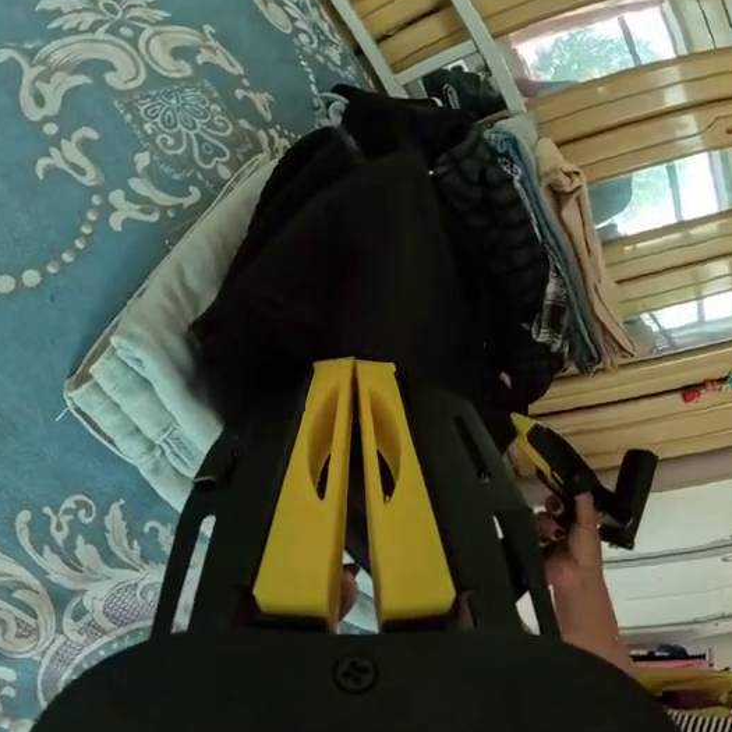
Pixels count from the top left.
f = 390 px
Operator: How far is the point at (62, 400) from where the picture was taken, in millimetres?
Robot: 183
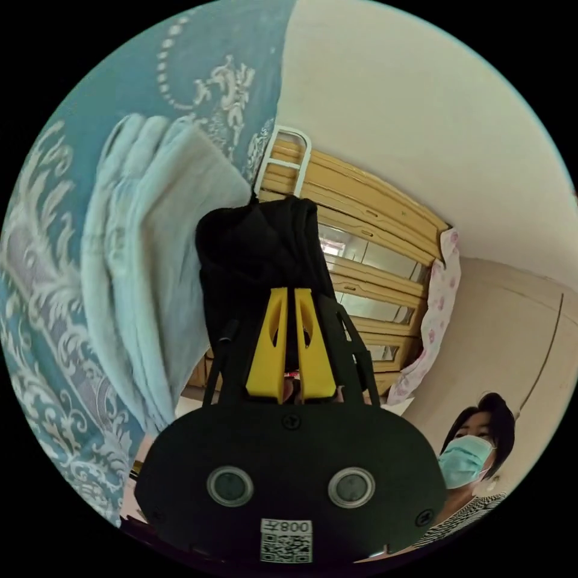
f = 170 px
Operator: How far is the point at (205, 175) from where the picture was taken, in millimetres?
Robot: 175
